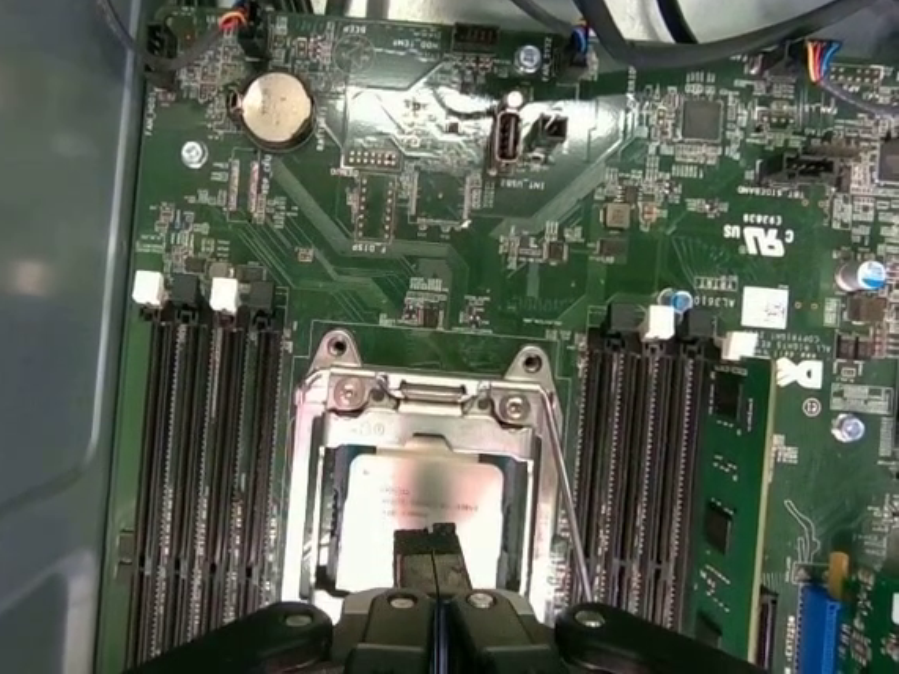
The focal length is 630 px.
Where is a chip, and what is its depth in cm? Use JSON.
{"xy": [701, 114], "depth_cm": 18.0}
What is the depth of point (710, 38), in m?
0.193
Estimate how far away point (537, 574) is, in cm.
17.7
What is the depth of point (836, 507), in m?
0.178
